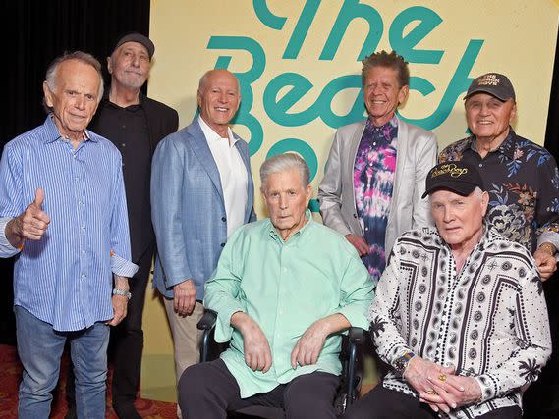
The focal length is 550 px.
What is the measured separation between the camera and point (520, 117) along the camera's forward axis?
3.18m

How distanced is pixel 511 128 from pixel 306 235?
1.23 metres

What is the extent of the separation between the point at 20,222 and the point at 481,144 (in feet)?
7.10

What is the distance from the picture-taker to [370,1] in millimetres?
3335

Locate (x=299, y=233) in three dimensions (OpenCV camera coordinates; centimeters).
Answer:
(9, 11, 257)

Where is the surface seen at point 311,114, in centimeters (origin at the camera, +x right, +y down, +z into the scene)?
(20, -60, 348)

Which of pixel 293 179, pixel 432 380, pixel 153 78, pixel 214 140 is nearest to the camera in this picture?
pixel 432 380

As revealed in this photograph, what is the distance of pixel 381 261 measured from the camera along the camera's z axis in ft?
9.99

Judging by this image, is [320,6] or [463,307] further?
[320,6]

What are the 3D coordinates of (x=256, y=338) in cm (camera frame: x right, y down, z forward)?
(-10, 56, 241)

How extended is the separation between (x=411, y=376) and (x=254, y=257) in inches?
34.8

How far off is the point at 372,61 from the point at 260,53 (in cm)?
79

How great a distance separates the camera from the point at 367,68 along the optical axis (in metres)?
3.07

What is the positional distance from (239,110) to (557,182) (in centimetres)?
189

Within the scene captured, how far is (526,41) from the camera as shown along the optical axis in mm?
3144

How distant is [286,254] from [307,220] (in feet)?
0.66

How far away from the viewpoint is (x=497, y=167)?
2.76m

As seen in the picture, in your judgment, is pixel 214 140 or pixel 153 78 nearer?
pixel 214 140

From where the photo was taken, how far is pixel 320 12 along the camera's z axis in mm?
3404

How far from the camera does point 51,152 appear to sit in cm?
223

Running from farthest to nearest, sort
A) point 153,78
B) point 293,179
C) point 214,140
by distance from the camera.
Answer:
point 153,78 → point 214,140 → point 293,179

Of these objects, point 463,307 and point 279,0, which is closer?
point 463,307

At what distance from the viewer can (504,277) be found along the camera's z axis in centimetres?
215
